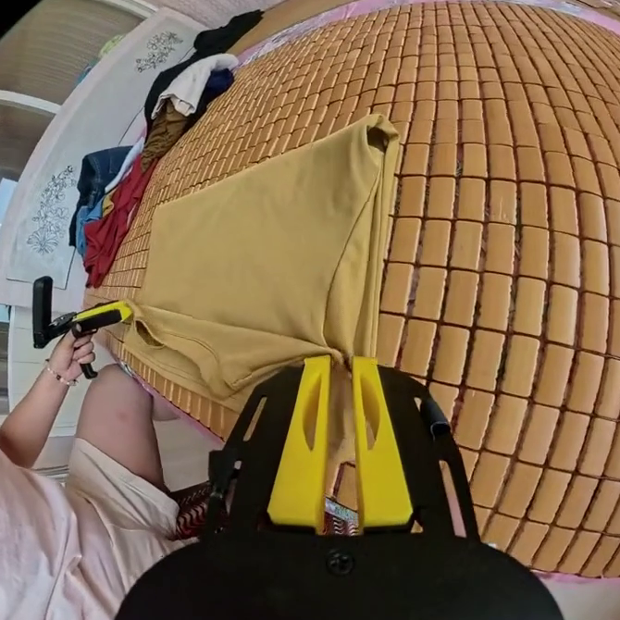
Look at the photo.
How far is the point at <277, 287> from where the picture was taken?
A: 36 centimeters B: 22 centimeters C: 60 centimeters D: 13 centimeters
B

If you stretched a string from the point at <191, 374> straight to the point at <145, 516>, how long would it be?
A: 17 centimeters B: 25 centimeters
B

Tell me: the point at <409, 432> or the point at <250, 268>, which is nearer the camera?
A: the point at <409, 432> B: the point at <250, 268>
A

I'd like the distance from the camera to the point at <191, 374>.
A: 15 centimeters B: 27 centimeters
B

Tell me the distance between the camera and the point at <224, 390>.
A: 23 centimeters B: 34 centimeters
A

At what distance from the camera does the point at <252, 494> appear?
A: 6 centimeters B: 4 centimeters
A

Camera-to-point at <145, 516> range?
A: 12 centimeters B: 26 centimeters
B

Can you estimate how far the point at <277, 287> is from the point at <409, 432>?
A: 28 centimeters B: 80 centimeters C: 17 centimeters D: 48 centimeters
C

